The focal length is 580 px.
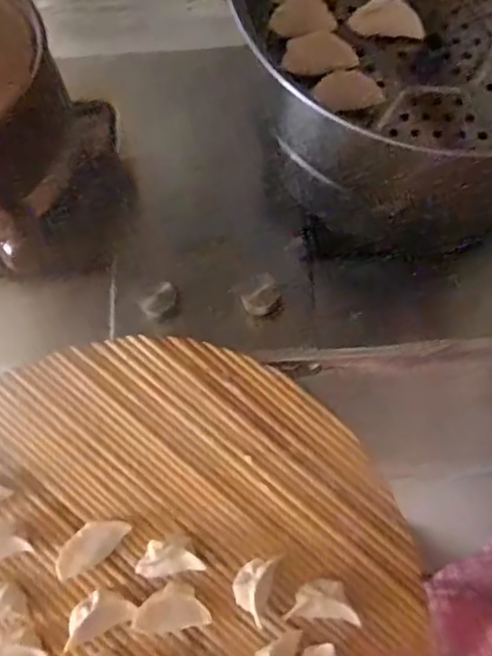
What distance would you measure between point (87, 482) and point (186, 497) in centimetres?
9.6

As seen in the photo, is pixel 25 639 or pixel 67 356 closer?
pixel 25 639

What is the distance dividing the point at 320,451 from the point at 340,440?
0.072 ft

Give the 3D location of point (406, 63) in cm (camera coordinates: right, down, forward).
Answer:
(14.0, -22.9, 49.9)

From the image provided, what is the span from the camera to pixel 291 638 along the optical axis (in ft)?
1.569

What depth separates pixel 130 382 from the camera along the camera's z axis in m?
0.568

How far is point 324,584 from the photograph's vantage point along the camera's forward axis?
490 mm

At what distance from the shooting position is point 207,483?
53.5 cm

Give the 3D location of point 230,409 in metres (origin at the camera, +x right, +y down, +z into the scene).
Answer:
(-0.015, 0.078, 0.551)

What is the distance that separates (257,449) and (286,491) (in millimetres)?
47

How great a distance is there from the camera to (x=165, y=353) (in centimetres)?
56.8

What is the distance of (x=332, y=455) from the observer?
541 mm

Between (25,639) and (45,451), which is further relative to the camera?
(45,451)

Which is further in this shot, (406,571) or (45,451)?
(45,451)

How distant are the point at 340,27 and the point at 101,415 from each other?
16.40 inches

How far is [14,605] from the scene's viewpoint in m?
0.499

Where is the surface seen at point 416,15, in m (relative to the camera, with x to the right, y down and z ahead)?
(0.149, -0.272, 0.501)

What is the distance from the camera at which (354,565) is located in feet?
1.666

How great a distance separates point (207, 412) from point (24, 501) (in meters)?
0.186

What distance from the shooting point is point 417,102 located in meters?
0.493

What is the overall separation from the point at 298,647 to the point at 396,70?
499 mm
